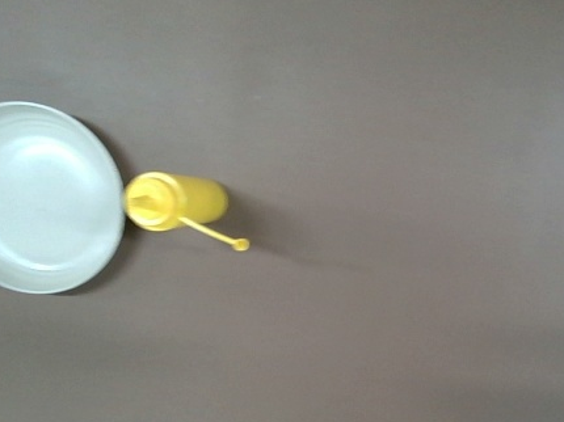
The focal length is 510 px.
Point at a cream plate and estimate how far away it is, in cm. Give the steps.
Position in the image: (29, 195)
Edge pixels: (28, 102), (28, 292)
Span in the image = 292 - 102 = 190 px
Actual span ≈ 19.9 cm
Distance = focal length · actual span / span in the image = 510 · 19.9 / 190 = 53.4 cm
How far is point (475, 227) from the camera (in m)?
0.541
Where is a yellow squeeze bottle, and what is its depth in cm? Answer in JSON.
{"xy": [176, 203], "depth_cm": 41.6}
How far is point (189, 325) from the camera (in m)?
0.572
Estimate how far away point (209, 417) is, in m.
0.592
